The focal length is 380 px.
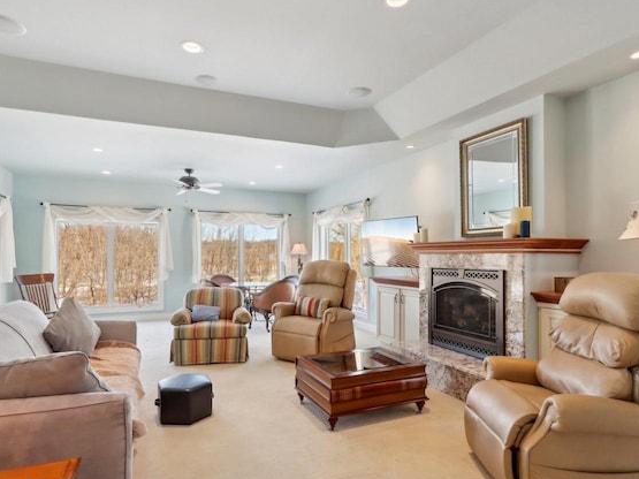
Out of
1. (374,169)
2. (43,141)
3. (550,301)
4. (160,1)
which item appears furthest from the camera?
(374,169)

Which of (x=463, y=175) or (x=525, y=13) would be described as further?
(x=463, y=175)

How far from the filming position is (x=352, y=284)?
454cm

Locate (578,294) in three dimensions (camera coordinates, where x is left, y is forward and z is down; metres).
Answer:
(-1.52, 2.26, 0.32)

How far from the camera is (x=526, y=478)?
179 cm

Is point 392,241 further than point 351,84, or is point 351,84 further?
point 392,241

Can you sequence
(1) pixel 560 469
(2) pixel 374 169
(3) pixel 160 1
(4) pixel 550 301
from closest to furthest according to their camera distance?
(1) pixel 560 469, (3) pixel 160 1, (4) pixel 550 301, (2) pixel 374 169

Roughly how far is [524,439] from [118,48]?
3.81 m

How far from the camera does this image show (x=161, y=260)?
23.6 ft

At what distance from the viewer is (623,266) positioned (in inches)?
116

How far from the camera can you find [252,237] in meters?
8.18

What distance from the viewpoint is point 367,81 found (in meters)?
3.69

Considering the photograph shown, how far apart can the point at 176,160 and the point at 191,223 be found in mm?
2300

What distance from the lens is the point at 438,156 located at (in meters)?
4.84

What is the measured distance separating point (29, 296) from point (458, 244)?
5.27 metres

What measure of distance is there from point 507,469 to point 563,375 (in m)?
0.65

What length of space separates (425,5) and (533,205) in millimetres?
1894

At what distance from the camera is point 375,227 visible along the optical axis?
5740mm

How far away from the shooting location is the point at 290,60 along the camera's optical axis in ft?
10.8

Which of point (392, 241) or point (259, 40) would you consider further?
point (392, 241)

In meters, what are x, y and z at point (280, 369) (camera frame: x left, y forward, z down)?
(0.42, 4.10, 1.40)

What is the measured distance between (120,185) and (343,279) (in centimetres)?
490

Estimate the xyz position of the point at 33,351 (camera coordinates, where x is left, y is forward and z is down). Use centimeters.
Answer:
(174, 228, 68)
